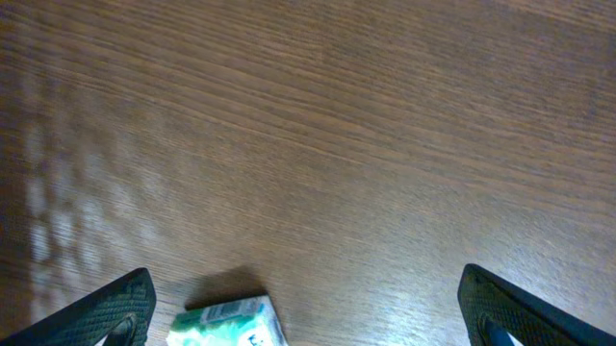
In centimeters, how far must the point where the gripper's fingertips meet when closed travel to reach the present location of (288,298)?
15.0

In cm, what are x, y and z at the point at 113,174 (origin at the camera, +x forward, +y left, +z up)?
(21.5, 13.6, 0.0)

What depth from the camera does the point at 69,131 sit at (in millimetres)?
208

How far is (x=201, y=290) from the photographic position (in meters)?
0.236

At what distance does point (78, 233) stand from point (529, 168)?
0.314 metres

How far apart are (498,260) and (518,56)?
0.131 m

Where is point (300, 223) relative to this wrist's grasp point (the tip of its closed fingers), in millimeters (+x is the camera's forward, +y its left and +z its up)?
(119, 5, 0)

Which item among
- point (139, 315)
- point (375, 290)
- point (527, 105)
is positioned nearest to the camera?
point (139, 315)

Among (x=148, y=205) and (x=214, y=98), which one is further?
(x=148, y=205)

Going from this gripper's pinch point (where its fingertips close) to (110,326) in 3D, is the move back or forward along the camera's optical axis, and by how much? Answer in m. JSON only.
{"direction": "back", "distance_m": 0.020}

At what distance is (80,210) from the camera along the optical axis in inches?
8.85

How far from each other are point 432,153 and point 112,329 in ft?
0.587

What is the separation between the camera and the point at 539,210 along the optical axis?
0.650 feet

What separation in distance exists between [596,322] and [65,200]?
38.7 cm

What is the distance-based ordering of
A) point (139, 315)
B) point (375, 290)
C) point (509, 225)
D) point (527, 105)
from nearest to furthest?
point (139, 315), point (527, 105), point (509, 225), point (375, 290)

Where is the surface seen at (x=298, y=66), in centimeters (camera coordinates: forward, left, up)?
(18.5, 0.6, 6.4)

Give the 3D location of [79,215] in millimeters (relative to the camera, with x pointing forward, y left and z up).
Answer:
(226, 168, -31)

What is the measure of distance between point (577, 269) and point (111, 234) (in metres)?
0.327

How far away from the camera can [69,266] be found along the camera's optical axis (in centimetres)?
24.0

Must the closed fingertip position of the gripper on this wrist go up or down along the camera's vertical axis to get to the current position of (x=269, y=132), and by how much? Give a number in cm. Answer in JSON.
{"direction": "up", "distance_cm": 6.0}

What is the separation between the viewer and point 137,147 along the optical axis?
0.681ft

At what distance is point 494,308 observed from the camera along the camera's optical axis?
3.07 inches

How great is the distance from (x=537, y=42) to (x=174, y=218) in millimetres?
250

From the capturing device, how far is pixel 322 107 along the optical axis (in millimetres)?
191

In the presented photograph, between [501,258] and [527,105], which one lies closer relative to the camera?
[527,105]

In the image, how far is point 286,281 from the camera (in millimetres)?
228

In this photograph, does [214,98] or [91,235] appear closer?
[214,98]
